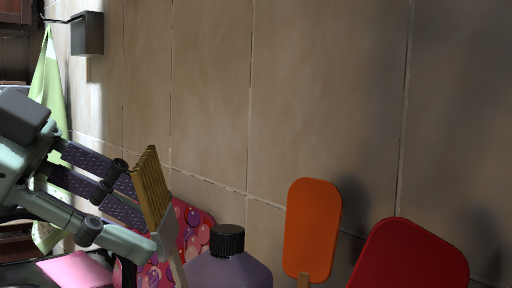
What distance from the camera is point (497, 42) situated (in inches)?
14.11

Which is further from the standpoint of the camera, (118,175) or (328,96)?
(328,96)

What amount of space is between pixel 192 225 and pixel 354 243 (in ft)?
1.098

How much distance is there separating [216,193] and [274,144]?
0.546 ft

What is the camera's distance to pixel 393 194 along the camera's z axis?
1.455 ft

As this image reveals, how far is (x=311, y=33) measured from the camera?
0.530m

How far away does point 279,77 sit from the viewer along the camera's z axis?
58.0 cm

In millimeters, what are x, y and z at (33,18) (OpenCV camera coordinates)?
(-766, -432, 1636)

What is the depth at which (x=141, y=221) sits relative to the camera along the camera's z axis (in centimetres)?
41.6

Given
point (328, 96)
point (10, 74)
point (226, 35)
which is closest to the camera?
point (328, 96)

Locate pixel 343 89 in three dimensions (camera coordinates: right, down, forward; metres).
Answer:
(0.091, -0.056, 0.492)

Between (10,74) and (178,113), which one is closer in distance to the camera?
(178,113)

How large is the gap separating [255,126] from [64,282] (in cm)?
58.3

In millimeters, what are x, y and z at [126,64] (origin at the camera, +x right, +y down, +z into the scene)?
(-278, -170, 1019)

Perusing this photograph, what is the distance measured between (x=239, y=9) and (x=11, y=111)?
15.32 inches

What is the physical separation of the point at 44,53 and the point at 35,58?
55.2 cm

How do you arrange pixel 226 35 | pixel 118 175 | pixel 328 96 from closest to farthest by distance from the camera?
pixel 118 175 → pixel 328 96 → pixel 226 35

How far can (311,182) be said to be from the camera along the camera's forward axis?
48.2cm

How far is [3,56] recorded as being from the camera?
1.914 metres

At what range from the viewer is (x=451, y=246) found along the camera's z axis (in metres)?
0.351

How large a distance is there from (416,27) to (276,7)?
211 mm

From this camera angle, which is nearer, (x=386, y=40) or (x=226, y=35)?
(x=386, y=40)

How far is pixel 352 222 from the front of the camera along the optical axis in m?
0.488
